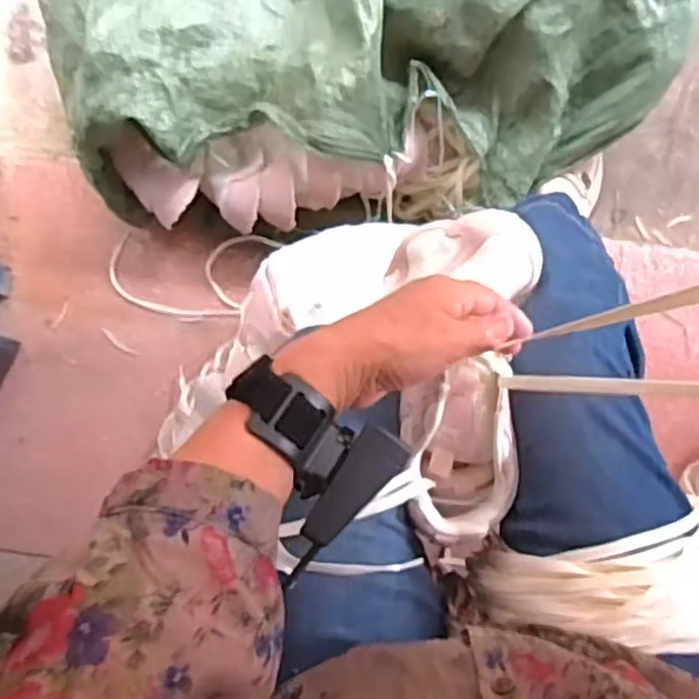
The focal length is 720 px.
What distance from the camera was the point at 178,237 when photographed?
99.0cm

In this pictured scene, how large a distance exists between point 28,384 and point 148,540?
30.09 inches

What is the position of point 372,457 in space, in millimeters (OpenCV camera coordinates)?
(13, 57, 372)

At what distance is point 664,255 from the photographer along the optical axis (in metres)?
0.914

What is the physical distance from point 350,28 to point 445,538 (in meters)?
0.523

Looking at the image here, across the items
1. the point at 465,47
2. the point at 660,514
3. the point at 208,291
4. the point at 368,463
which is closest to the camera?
the point at 368,463

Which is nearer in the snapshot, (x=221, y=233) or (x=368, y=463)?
(x=368, y=463)

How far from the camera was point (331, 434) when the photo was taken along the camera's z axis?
0.371 m

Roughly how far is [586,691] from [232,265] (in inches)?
29.63

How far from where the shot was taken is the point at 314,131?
765 mm

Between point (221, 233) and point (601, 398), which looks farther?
point (221, 233)

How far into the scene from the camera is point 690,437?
854mm

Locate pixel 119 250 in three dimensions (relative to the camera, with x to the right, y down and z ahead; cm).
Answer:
(-28.3, -11.6, 99.3)

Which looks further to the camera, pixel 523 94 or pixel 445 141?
pixel 445 141

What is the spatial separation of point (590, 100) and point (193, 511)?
2.274ft

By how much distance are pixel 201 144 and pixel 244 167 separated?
0.048 metres

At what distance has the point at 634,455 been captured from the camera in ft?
1.516

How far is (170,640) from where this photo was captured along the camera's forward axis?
10.85 inches

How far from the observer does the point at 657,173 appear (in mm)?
934

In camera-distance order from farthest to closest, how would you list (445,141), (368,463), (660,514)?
(445,141) → (660,514) → (368,463)

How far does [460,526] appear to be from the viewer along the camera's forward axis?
1.601ft

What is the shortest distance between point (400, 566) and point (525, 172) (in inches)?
20.43

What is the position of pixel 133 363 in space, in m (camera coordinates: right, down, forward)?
(-0.261, 0.024, 0.947)
